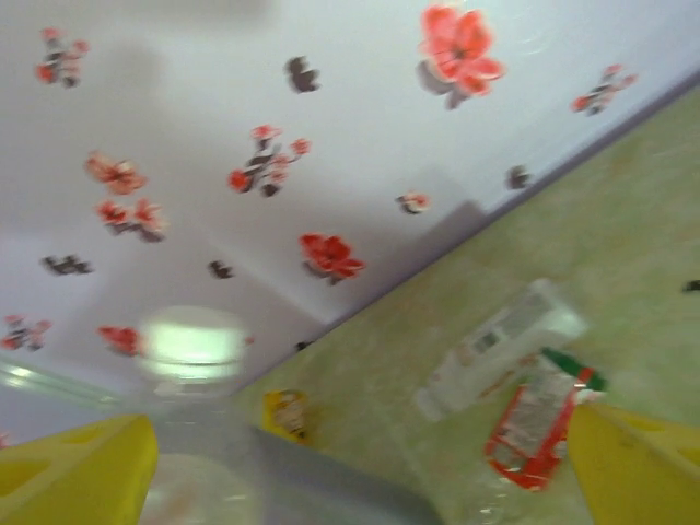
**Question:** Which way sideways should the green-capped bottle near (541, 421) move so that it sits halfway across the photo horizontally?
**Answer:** Left

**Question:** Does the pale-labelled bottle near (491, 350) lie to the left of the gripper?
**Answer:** No

